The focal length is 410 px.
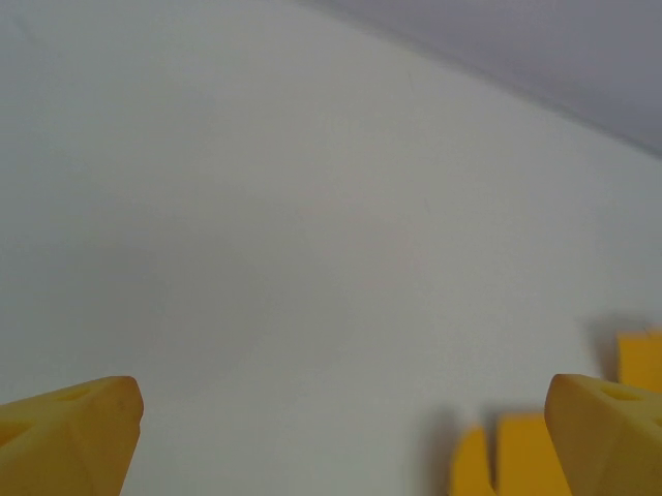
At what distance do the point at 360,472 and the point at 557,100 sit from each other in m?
0.505

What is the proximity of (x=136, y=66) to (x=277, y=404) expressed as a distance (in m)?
0.225

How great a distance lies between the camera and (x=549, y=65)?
46.7 cm

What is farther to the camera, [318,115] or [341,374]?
[318,115]

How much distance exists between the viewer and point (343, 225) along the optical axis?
0.271 m

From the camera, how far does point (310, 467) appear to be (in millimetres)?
195

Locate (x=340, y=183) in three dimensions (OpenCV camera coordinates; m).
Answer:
(0.009, -0.046, 0.287)

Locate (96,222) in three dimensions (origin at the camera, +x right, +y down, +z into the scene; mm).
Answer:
(-118, -13, 205)

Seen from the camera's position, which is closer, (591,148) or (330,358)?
(330,358)

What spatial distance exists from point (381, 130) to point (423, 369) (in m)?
0.191

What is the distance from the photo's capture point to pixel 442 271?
290 millimetres

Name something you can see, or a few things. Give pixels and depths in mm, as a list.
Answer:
- sheet (522, 455): 241 mm

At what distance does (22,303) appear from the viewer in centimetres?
17.6

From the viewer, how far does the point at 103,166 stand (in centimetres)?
21.9

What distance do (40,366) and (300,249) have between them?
0.459ft

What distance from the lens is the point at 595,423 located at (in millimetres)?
76

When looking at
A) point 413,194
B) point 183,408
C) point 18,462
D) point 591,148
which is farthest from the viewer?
point 591,148

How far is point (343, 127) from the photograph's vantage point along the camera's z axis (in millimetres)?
315
